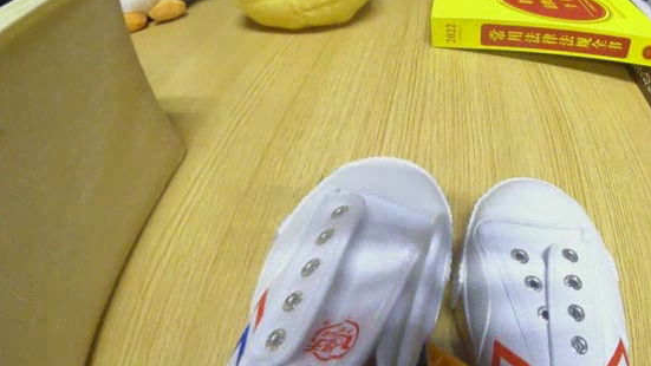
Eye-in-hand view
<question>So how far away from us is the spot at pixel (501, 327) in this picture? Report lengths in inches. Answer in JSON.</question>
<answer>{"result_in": 5.3}</answer>
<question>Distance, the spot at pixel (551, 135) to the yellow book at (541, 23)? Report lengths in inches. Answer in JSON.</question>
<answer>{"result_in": 5.7}</answer>
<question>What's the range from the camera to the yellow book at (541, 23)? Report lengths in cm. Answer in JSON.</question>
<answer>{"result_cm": 30.5}</answer>
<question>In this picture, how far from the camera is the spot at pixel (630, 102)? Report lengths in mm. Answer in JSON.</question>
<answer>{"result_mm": 290}</answer>
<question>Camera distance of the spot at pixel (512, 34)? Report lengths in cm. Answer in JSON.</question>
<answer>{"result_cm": 32.5}</answer>
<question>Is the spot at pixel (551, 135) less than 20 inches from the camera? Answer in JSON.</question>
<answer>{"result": true}</answer>
